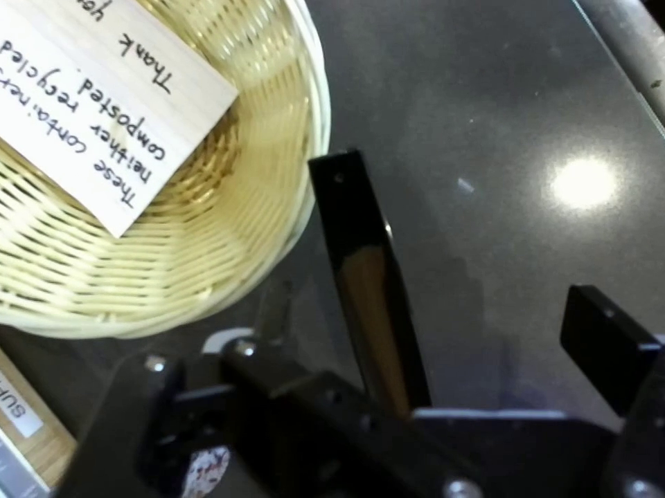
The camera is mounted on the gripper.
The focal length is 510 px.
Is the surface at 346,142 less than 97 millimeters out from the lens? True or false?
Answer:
false
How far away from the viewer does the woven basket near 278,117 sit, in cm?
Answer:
I'd estimate 17.8 centimeters.
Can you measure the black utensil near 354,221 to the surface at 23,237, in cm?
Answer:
Straight line: 12.8 centimeters.
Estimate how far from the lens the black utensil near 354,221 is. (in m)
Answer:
I'd say 0.158 meters.
